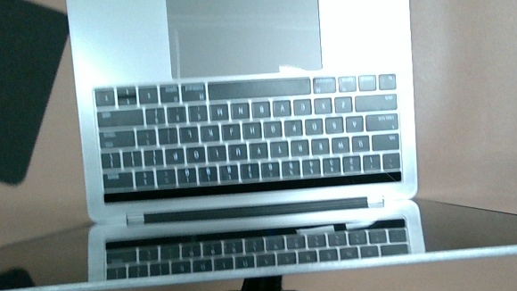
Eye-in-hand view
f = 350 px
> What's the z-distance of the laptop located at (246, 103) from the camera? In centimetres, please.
~31.1 centimetres
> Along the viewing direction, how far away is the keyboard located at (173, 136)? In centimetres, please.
~30.9 centimetres
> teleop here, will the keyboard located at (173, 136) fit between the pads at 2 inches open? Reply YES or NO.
NO
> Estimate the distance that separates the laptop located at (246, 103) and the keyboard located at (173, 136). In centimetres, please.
~7.2 centimetres
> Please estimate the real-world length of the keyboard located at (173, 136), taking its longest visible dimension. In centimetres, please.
~27.2 centimetres
